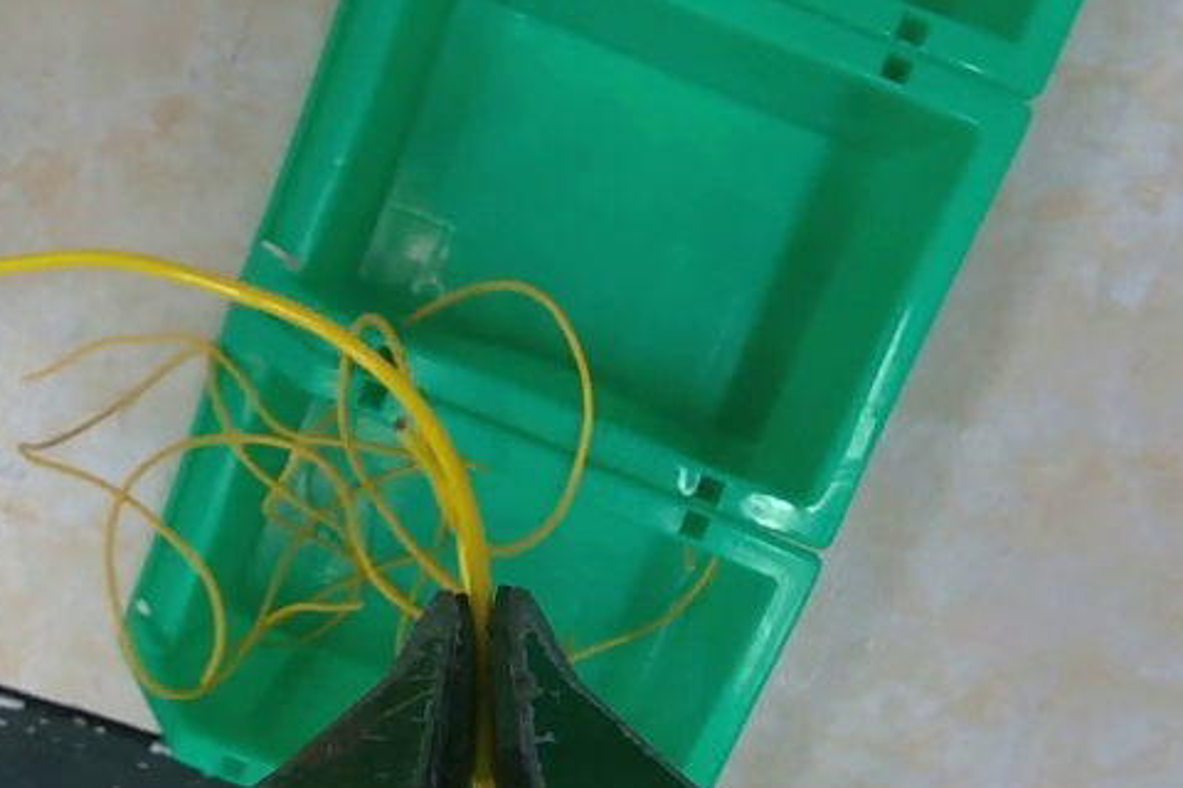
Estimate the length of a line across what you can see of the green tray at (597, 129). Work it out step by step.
True span ≈ 17.9 cm
Opposite edges: (316, 79), (925, 328)
Apparent span = √((925 - 316)² + (328 - 79)²) = 658 px
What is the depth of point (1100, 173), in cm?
33.0
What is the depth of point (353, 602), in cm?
34.4
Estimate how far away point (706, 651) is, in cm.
30.4
